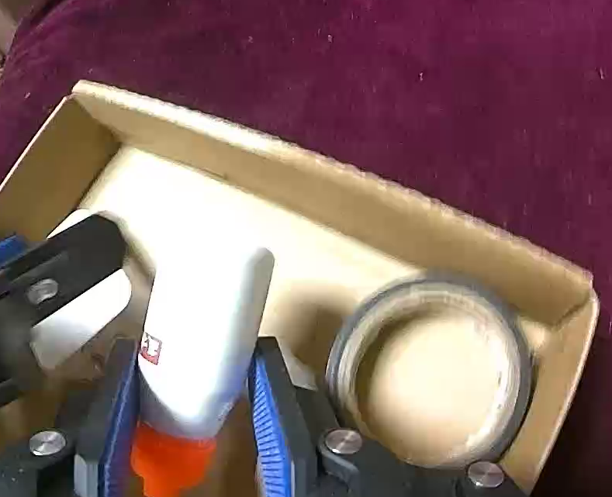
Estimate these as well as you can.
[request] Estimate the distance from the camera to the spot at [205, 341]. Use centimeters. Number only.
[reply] 10.1
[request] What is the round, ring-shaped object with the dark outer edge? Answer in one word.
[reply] Tape
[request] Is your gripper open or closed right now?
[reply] Your gripper is partly open, with its fingers on either side of a white bottle.
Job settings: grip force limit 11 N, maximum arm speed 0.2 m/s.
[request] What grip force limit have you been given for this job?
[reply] 11 N
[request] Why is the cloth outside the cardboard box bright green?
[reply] It isn't green; it's dark purple.
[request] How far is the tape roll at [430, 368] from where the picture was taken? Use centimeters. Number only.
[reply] 13.7
